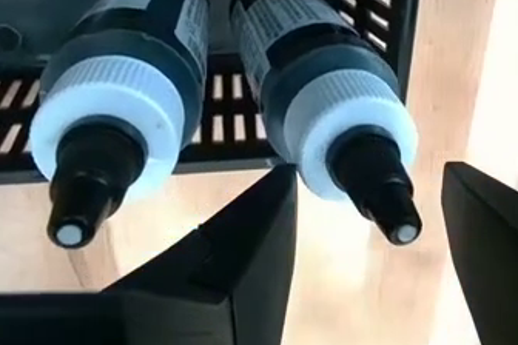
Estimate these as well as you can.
Which way is the small bottle @ (341, 130) from the fingertips, left or right, and how far? left: 0.9 cm
Should the gripper go up or down in the onboard camera view so it's aimed squarely at the small bottle @ (341, 130)? up
Find the depth of the small bottle @ (341, 130). 10.5 cm
